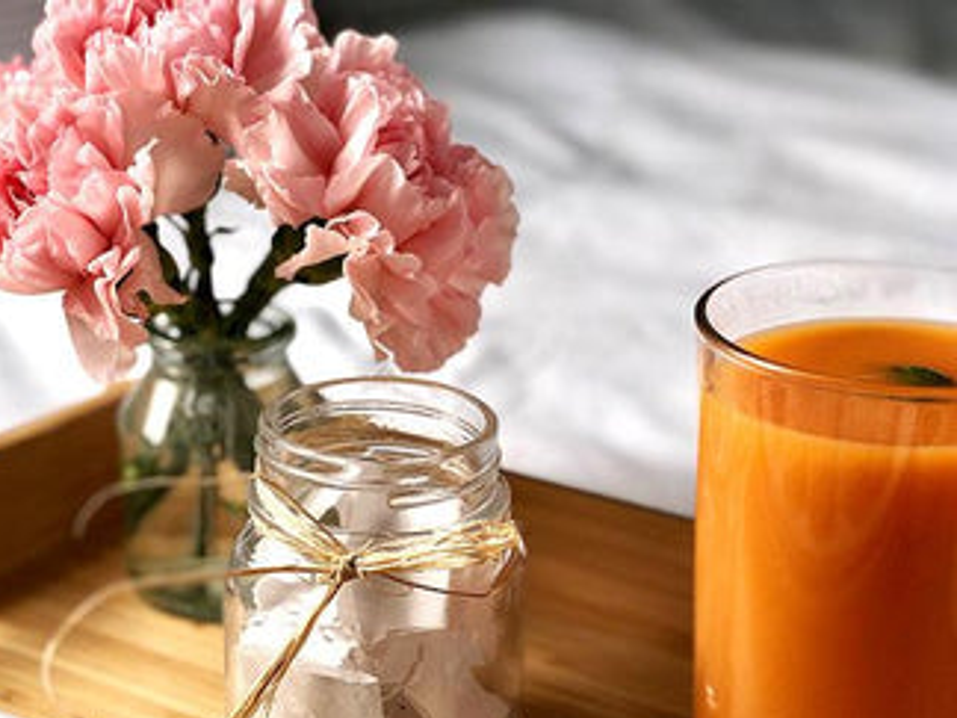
Jaw opening for the pink carnation flower near [382, 199]? Answer in inches.
=> 2.6 in
What's the end-to-end length of the glass jar lid rim near [379, 400]? Answer in inches.
=> 2.1 in
